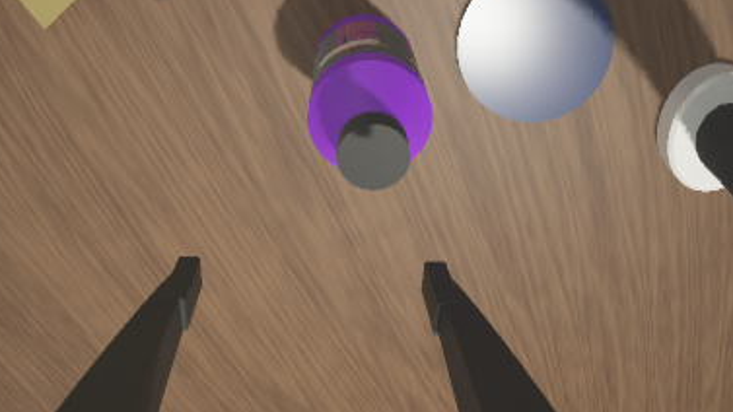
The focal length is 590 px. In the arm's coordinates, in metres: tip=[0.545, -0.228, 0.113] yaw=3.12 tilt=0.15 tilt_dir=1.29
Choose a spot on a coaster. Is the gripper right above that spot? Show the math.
Coaster: pixel (535, 41)
Spot straight below the gripper: (323, 132)
Gap right in the image ≈ 0.123 m
Gap up in the image ≈ 0.024 m
Image right, in the arm's axes = (cos(yaw), sin(yaw)) = (cos(3.12), sin(3.12)) = (-1.000, 0.022)
Image up, in the arm's axes = (-sin(yaw), cos(yaw)) = (-0.022, -1.000)
Move = gap right · image right + gap up · image up = 0.123 · (-1.000, 0.022) + 0.024 · (-0.022, -1.000) = (-0.124, -0.021) m
New position = tip + move = (0.545, -0.228) + (-0.124, -0.021) = (0.421, -0.249) m
Length of the move = √((-0.124)² + (-0.021)²) = 0.126 m
Lined up (within 0.02 m)? 0.126 ≥ 0.02, so no
